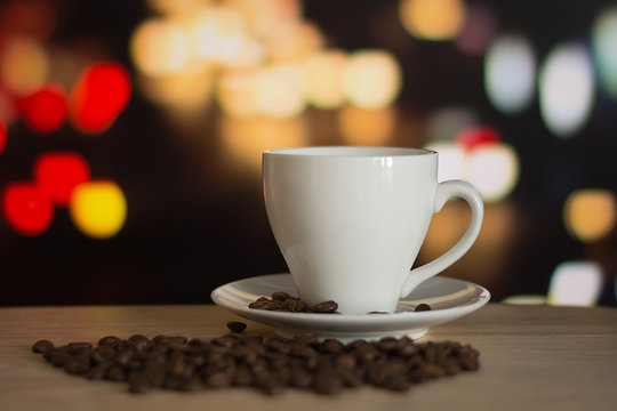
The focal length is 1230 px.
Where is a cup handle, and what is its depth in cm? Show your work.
Location: (464, 240)
Edge pixels: (403, 297), (472, 185)
Apparent span = √((472 - 403)² + (297 - 185)²) = 132 px
Physical span ≈ 6.4 cm
Distance = focal length · physical span / apparent span = 1230 · 6.4 / 132 = 59.6 cm
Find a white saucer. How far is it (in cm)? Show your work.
Location: (355, 327)
Edge pixels: (216, 304), (481, 306)
Apparent span = √((481 - 216)² + (306 - 304)²) = 265 px
Physical span ≈ 12.2 cm
Distance = focal length · physical span / apparent span = 1230 · 12.2 / 265 = 56.6 cm
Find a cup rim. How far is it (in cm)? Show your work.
Location: (350, 152)
Edge pixels: (265, 152), (434, 152)
Apparent span = 434 - 265 = 169 px
Physical span ≈ 8.7 cm
Distance = focal length · physical span / apparent span = 1230 · 8.7 / 169 = 63.3 cm
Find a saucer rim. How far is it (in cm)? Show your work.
Location: (350, 319)
Edge pixels: (213, 300), (480, 307)
Apparent span = √((480 - 213)² + (307 - 300)²) = 267 px
Physical span ≈ 11.9 cm
Distance = focal length · physical span / apparent span = 1230 · 11.9 / 267 = 54.8 cm
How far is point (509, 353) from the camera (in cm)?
56.3
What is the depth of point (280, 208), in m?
0.580
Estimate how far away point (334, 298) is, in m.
0.587
